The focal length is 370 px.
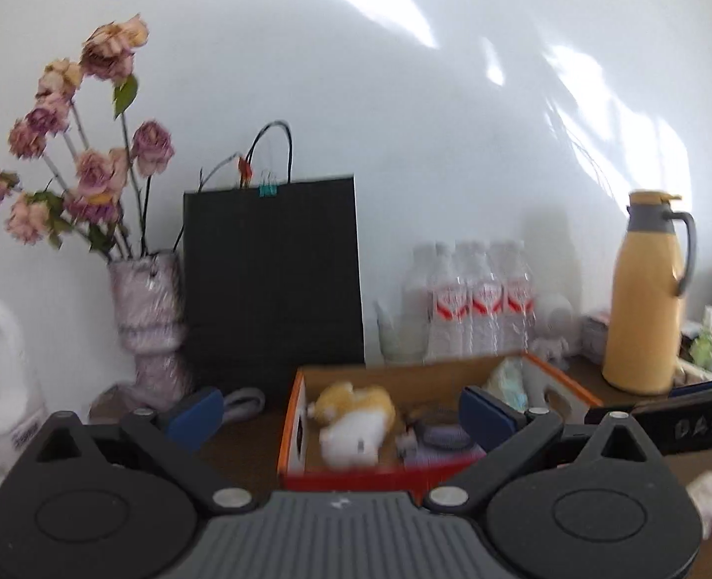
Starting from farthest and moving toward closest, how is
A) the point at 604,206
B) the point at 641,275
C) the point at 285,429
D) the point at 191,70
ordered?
the point at 604,206 > the point at 191,70 > the point at 641,275 > the point at 285,429

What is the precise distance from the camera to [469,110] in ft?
1.86

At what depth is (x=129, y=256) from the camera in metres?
0.48

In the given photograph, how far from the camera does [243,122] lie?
0.55 meters

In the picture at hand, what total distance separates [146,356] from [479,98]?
0.70 m

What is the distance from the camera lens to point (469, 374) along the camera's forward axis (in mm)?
495

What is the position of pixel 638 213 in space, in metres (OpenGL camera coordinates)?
(0.439, 0.120, -0.442)

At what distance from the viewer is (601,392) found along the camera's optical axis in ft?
1.56

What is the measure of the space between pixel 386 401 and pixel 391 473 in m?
0.16

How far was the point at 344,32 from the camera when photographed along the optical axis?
1.747 feet

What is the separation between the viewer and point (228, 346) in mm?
505

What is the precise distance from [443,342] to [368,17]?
1.910ft

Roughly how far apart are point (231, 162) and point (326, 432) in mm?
408

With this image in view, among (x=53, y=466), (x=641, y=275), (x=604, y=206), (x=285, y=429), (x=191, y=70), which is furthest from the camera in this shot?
(x=604, y=206)

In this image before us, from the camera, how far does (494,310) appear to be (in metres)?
0.57

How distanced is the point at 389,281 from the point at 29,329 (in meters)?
0.79

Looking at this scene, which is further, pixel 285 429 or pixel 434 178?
pixel 434 178

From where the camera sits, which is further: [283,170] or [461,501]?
[283,170]

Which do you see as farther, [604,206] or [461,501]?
[604,206]

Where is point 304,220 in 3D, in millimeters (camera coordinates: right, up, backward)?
(-68, 93, -487)

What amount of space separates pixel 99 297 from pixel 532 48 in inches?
38.15

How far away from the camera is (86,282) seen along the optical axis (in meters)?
0.58

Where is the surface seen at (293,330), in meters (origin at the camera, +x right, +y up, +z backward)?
(-0.086, -0.056, -0.504)
